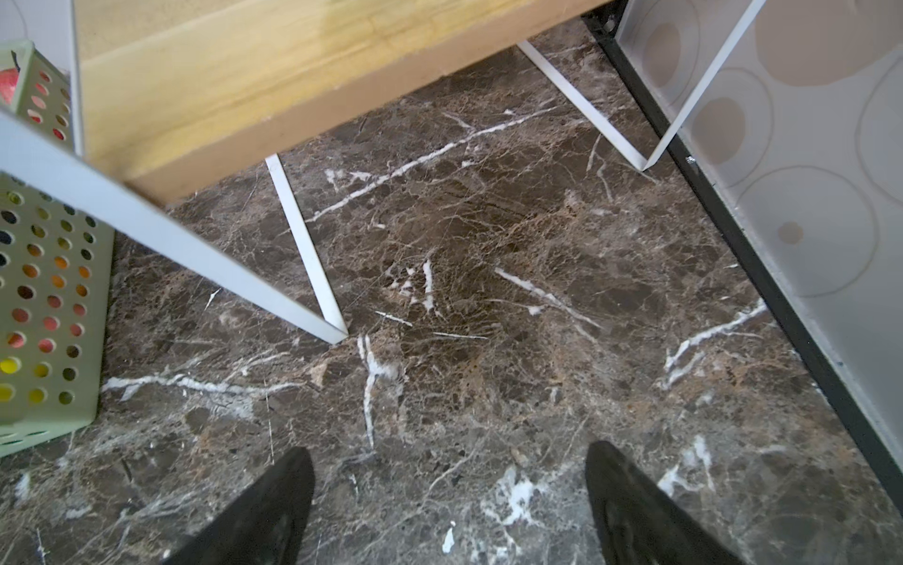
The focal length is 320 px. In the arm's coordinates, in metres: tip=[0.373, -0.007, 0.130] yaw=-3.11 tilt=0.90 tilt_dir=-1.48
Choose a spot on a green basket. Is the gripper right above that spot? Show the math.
Green basket: pixel (80, 240)
Spot straight below the gripper: (461, 447)
Error right in the picture ~ -0.289 m
Error up in the picture ~ 0.136 m
Picture right, in the arm's axes = (cos(yaw), sin(yaw)) = (cos(-3.11), sin(-3.11)) = (-1.000, -0.032)
Picture up, in the arm's axes = (-sin(yaw), cos(yaw)) = (0.032, -1.000)
Move = error right * picture right + error up * picture up = -0.289 * (-1.000, -0.032) + 0.136 * (0.032, -1.000) = (0.293, -0.127) m
Target = tip + move = (0.373, -0.007) + (0.293, -0.127) = (0.666, -0.134) m
Length of the move = sqrt(0.293**2 + (-0.127)**2) = 0.319 m
Lined up (within 0.02 m)? 0.319 >= 0.02, so no
